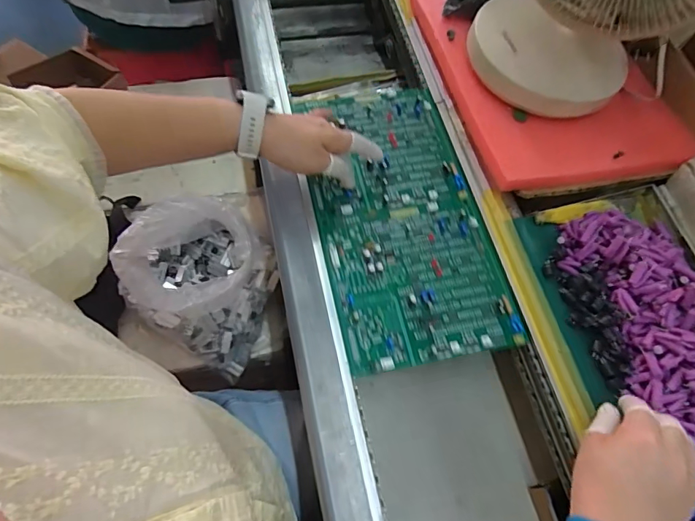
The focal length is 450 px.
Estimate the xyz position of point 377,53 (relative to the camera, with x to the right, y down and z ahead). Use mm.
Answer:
(51, -356, 777)

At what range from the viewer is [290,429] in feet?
1.844

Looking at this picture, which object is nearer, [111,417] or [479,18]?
[111,417]

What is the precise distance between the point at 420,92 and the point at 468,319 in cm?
31.1

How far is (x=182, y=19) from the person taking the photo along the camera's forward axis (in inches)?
33.73

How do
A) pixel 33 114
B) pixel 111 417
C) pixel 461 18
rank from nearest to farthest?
pixel 111 417
pixel 33 114
pixel 461 18

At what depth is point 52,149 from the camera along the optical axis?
1.124 ft

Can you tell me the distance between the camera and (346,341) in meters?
0.451

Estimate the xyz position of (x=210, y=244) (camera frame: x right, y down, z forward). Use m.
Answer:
(-0.208, -0.024, 0.680)

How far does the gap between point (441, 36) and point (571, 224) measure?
30.7cm

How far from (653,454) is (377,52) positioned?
27.21 inches

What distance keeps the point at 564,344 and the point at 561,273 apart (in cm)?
7.9

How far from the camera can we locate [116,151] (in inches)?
16.48

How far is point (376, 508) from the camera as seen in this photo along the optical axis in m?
0.384

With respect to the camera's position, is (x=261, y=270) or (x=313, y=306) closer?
(x=313, y=306)

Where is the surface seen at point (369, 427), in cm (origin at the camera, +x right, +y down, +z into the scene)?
(2.6, 19.6, 52.9)

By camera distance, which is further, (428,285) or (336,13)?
(336,13)

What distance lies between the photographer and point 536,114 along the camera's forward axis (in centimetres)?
55.2

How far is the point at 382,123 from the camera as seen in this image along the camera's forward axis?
0.583 metres

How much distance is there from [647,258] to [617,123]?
186 millimetres

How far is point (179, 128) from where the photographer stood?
41.6cm

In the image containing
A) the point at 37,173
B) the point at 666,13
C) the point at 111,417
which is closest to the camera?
the point at 111,417

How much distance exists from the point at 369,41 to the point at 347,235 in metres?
0.442
